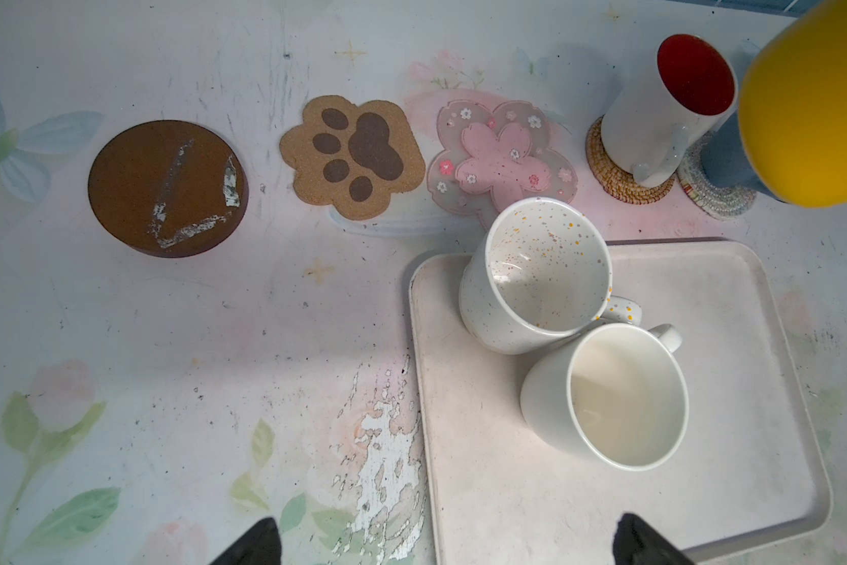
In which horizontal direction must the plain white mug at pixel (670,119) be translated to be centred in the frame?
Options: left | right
left
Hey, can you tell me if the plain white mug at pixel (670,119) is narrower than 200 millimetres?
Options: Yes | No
Yes
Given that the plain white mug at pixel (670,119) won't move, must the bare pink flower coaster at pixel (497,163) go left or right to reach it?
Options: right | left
right
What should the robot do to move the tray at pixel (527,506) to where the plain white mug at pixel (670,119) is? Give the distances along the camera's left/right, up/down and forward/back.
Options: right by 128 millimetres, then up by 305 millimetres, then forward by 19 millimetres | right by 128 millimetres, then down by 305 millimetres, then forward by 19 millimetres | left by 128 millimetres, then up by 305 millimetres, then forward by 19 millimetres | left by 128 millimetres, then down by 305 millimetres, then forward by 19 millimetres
right by 128 millimetres, then up by 305 millimetres, then forward by 19 millimetres
